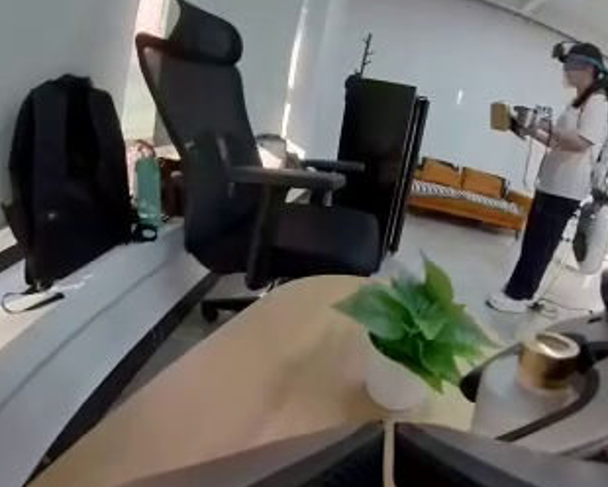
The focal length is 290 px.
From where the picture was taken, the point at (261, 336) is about 48 cm away.
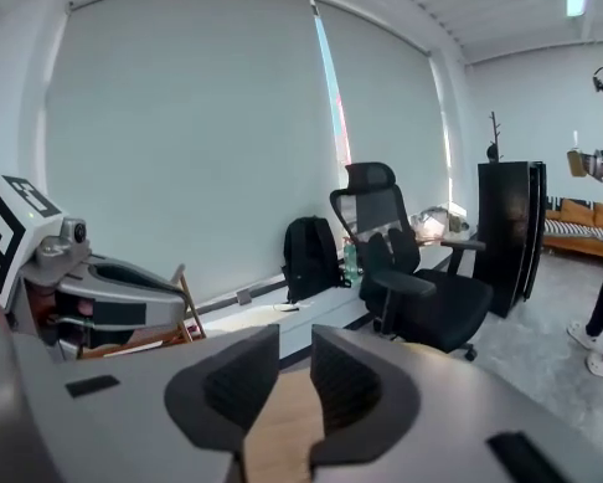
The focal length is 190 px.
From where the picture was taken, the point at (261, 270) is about 113 cm away.
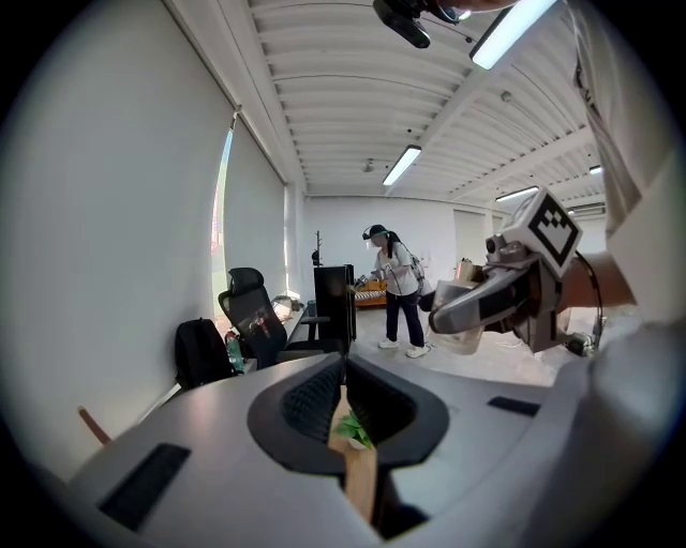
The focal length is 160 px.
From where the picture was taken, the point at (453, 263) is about 411 cm away.
